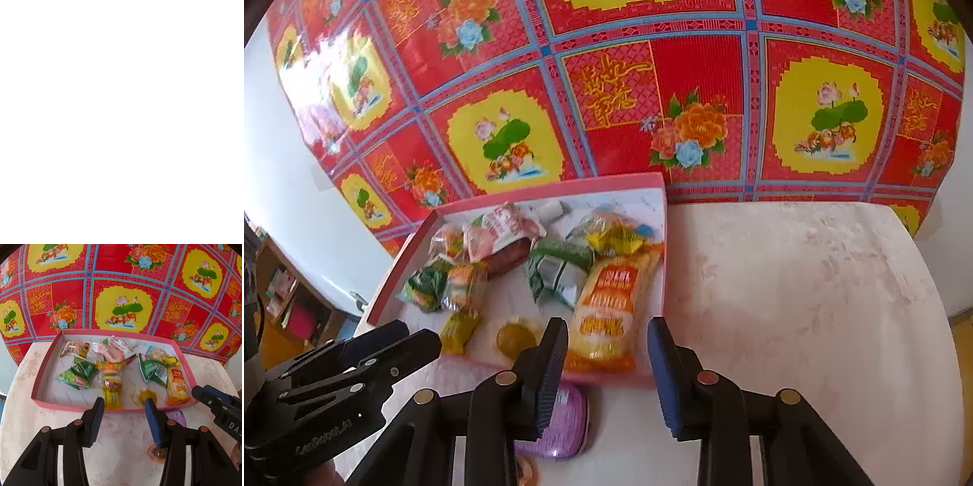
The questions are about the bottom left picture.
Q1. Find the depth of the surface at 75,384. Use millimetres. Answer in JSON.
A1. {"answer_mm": 154}

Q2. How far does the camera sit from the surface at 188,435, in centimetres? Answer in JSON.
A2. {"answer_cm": 5.9}

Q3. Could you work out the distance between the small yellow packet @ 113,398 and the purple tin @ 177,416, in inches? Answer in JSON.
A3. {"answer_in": 4.2}

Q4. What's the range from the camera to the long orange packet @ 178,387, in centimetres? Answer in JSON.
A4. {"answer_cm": 18.0}

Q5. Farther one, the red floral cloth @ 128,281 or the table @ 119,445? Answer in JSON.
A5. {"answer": "red floral cloth"}

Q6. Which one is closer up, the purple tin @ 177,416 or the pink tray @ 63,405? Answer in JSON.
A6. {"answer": "pink tray"}

